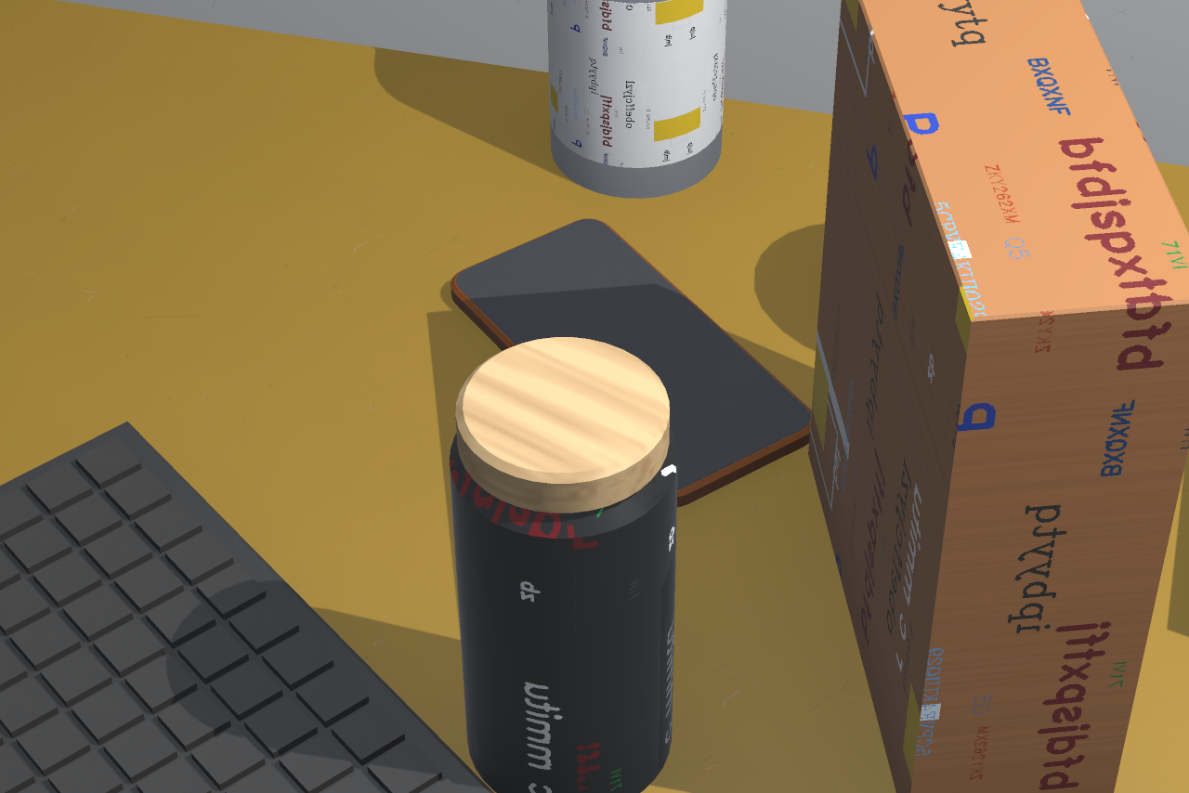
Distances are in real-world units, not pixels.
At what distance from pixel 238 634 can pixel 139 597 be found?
0.036 m

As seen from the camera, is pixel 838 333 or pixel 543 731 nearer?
pixel 543 731

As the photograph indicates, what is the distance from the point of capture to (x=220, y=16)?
148.5 cm

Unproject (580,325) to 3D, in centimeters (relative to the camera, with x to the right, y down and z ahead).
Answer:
(-0.5, -2.6, 90.0)

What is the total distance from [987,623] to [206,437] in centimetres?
31.2

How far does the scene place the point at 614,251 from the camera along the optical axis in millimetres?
931

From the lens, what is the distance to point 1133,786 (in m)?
0.754

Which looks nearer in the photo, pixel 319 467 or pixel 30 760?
pixel 30 760

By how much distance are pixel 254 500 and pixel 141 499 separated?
0.041 meters

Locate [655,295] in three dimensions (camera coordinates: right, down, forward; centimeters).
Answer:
(2.2, -3.7, 91.2)

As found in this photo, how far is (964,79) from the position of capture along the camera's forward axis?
0.677 m

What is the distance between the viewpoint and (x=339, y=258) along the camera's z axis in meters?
0.942

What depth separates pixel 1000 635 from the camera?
0.686 m

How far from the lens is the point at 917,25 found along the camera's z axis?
0.696 m

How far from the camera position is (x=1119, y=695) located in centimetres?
71.0

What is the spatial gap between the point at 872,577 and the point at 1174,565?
0.123 m

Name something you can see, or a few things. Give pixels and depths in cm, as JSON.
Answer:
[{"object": "phone", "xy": [653, 325], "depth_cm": 90.0}]

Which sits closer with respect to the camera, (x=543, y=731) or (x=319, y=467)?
(x=543, y=731)
